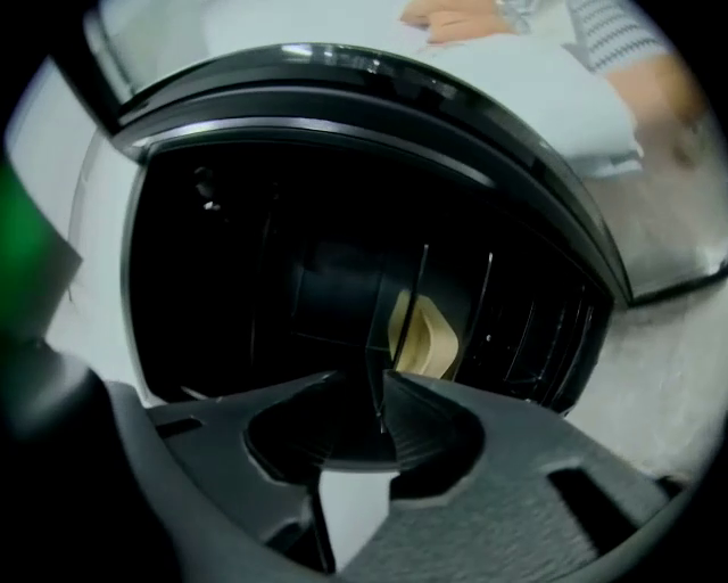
In camera coordinates, the spot at pixel (292, 305) has a depth of 41.6 cm.
Taking depth into account, the spot at pixel (330, 297) and the spot at pixel (292, 305) are 10.1 cm apart.
A straight line from the spot at pixel (327, 288) to the spot at pixel (367, 304) would be 10.8 cm long.
